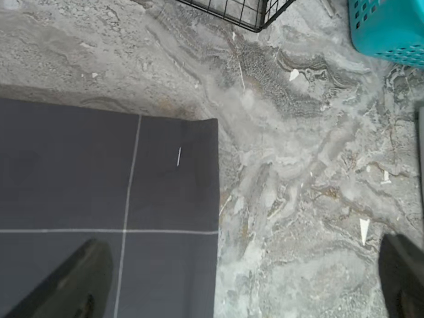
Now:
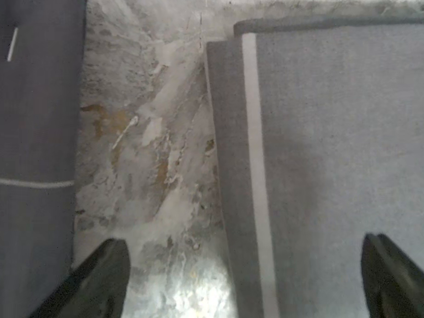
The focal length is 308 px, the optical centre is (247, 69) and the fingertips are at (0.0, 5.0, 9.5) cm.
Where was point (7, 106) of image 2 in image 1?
[180, 191]
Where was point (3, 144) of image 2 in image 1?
[183, 211]
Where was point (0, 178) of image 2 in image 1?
[182, 230]
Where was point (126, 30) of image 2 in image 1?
[224, 145]
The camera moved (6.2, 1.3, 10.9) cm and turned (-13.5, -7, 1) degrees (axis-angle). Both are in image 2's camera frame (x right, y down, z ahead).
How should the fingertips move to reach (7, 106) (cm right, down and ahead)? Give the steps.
Same point in image 1: (180, 191)
Lens distortion: small
With the camera's turn undone = (180, 191) rotated by (13.5, 7, -1) degrees = (223, 112)
Shift in x = 223 - 7 = 216 px
Pixels from centre = 223 - 247 = -24 px
Depth = (focal length × move right - pixels from centre × move ahead) / shift = (308 × 6.2 - (-24) × 10.9) / 216 = (1909.6 - (-261.6)) / 216 = 2171.2 / 216 = 10.1 cm
Right of the camera = (x - centre x) × depth / focal length = (7 - 247) × 10.1 / 308 = -7.9 cm
Down from the camera = (y - centre y) × depth / focal length = (106 - 69) × 10.1 / 308 = 1.2 cm
Offset = (right, down, depth) - fingertips = (-7.9, 1.2, 10.1) - (0.0, 5.0, 9.5) = (-7.9, -3.8, 0.6) cm
Between the fingers? no
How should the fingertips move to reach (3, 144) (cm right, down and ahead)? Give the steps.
Same point in image 1: (183, 211)
Lens distortion: small
With the camera's turn undone = (183, 211) rotated by (13.5, 7, -1) degrees = (227, 129)
Shift in x = 227 - 3 = 224 px
Pixels from centre = 227 - 247 = -20 px
Depth = (focal length × move right - pixels from centre × move ahead) / shift = (308 × 6.2 - (-20) × 10.9) / 224 = (1909.6 - (-218)) / 224 = 2127.6 / 224 = 9.5 cm
Right of the camera = (x - centre x) × depth / focal length = (3 - 247) × 9.5 / 308 = -7.5 cm
Down from the camera = (y - centre y) × depth / focal length = (144 - 69) × 9.5 / 308 = 2.3 cm
Offset = (right, down, depth) - fingertips = (-7.5, 2.3, 9.5) - (0.0, 5.0, 9.5) = (-7.5, -2.7, 0.0) cm
Between the fingers? no
